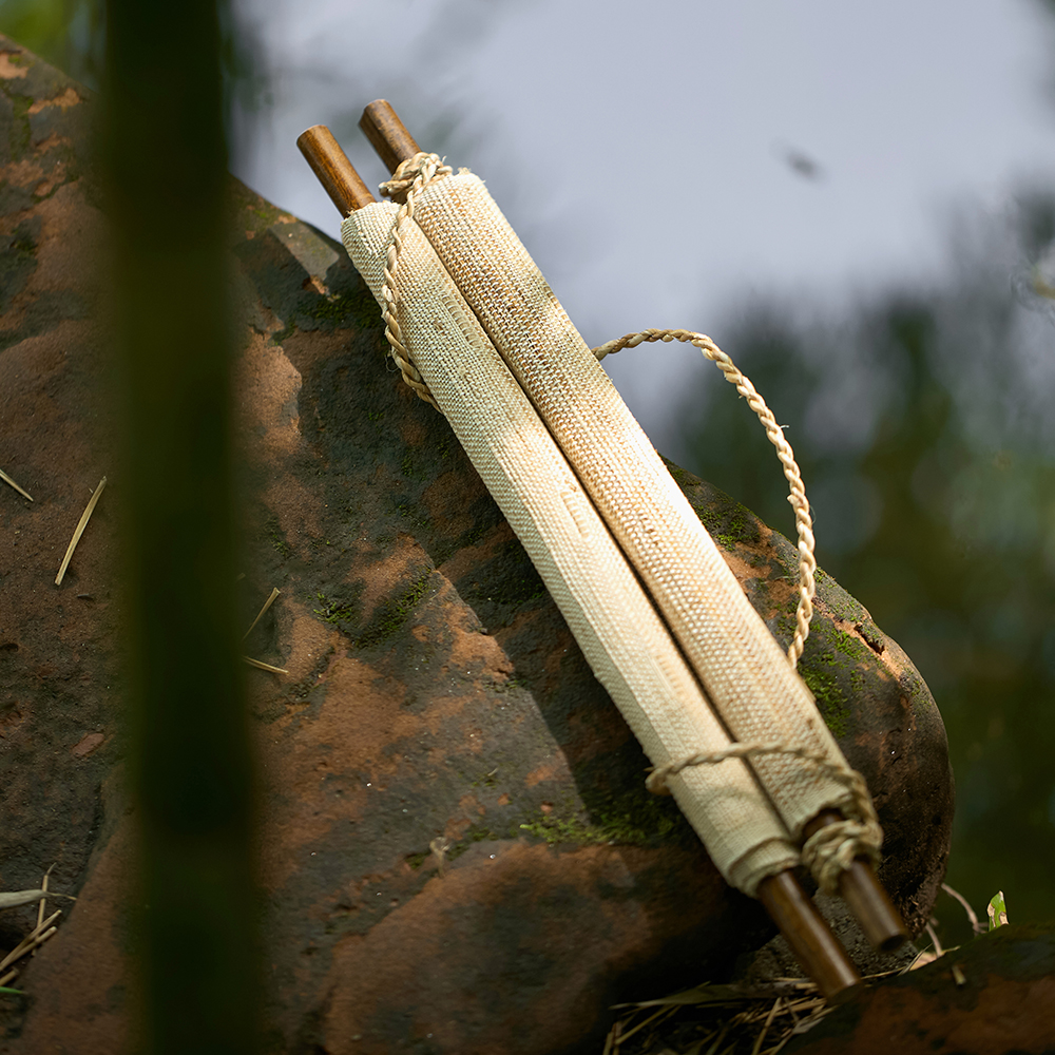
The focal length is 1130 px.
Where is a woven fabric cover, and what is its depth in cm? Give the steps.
Pixel: (573, 551)
Opposite edges: (367, 208), (768, 873)
Apparent size = sqrt((768 - 367)^2 + (873 - 208)^2) = 777 px
Physical size ≈ 29.5 cm
Depth = focal length * physical size / apparent size = 1130 * 29.5 / 777 = 42.9 cm
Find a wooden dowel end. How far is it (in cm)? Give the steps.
Pixel: (866, 896)
Opposite edges: (819, 813), (896, 948)
Apparent size = sqrt((896 - 819)^2 + (948 - 813)^2) = 155 px
Physical size ≈ 5.2 cm
Depth = focal length * physical size / apparent size = 1130 * 5.2 / 155 = 37.9 cm
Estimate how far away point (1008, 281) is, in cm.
60.9
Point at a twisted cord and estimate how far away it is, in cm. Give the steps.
Pixel: (783, 456)
Opposite edges: (685, 332), (805, 646)
Apparent size = sqrt((805 - 685)^2 + (646 - 332)^2) = 336 px
Physical size ≈ 13.2 cm
Depth = focal length * physical size / apparent size = 1130 * 13.2 / 336 = 44.4 cm
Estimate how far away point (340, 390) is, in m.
0.491
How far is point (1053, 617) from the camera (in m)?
0.592
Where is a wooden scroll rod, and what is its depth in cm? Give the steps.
Pixel: (771, 892)
Opposite edges: (322, 126), (841, 986)
Apparent size = sqrt((841 - 322)^2 + (986 - 126)^2) = 1004 px
Physical size ≈ 34.4 cm
Depth = focal length * physical size / apparent size = 1130 * 34.4 / 1004 = 38.7 cm
